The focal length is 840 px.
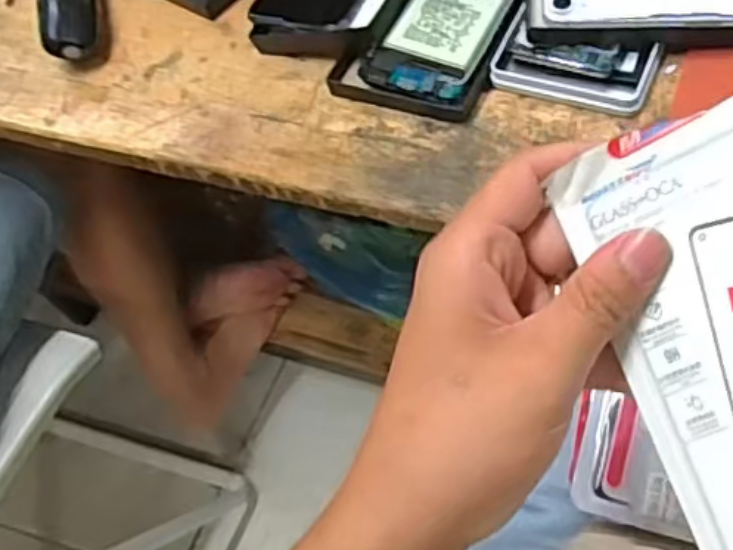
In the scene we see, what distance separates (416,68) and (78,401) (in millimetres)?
908

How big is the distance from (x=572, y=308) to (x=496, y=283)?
27 millimetres

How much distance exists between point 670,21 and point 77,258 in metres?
0.636

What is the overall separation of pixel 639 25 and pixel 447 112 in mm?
133

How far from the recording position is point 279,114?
1.817 ft

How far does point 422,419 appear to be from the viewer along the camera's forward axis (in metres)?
0.265

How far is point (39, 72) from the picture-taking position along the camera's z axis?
0.622 m

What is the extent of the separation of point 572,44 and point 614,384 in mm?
286

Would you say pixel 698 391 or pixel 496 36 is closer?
pixel 698 391

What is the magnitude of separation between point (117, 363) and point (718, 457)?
113.6 centimetres

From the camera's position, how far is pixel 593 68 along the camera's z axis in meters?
0.497

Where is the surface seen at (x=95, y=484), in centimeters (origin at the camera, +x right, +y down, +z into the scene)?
(-33.5, 26.2, 122.7)

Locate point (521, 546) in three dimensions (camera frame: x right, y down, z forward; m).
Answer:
(0.085, 0.143, 0.459)

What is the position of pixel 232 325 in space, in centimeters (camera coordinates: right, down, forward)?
(-15.4, 5.6, 109.7)

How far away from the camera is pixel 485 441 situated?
0.256 meters

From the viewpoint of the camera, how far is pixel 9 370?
870mm

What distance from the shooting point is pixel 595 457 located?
424 millimetres

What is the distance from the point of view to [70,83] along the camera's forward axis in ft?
2.008

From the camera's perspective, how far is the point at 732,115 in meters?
0.255

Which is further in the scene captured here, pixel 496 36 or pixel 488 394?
pixel 496 36
